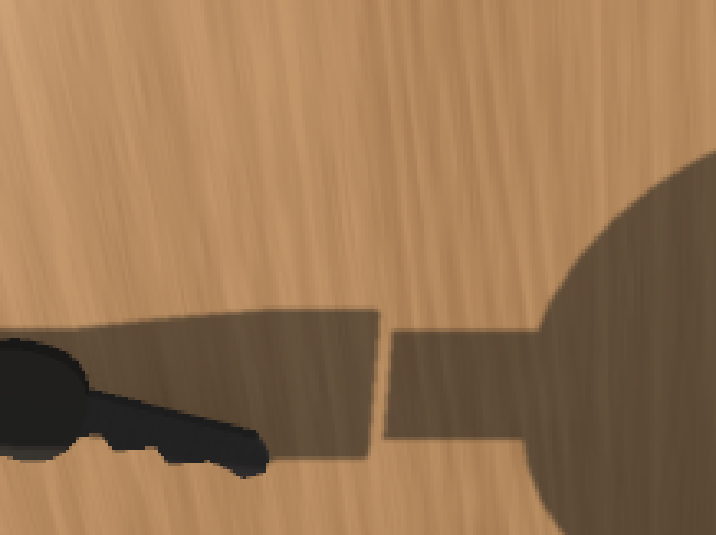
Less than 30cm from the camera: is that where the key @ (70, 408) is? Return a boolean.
True
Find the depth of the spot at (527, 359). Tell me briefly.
16.6cm from the camera.
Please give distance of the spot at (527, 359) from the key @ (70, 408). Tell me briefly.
Estimated: 7.2cm.
